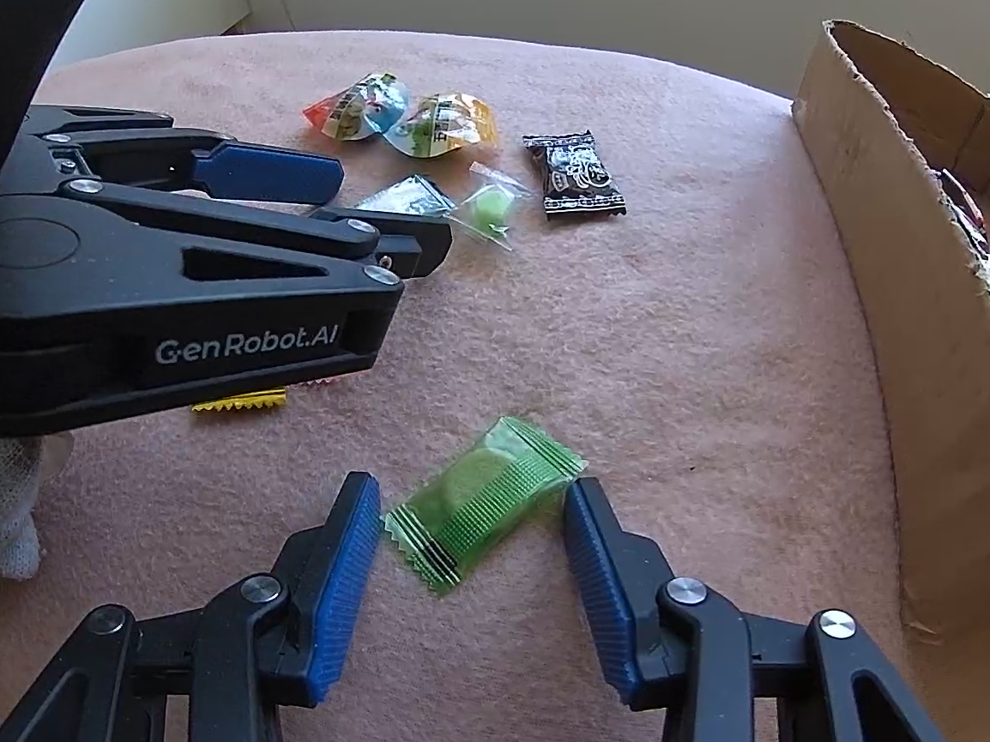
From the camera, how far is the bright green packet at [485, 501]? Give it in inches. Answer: Roughly 4.7in.
